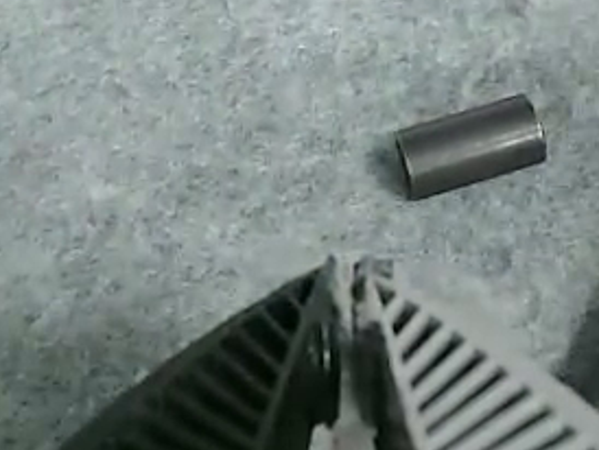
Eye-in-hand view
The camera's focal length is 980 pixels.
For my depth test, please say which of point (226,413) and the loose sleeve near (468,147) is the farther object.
the loose sleeve near (468,147)
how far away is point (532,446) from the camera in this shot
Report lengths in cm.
9.5 centimeters
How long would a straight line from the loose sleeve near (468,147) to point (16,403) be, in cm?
11.6 centimeters
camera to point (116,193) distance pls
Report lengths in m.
0.251 meters
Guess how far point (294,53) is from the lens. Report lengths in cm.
26.3 centimeters
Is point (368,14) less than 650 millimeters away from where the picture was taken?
yep
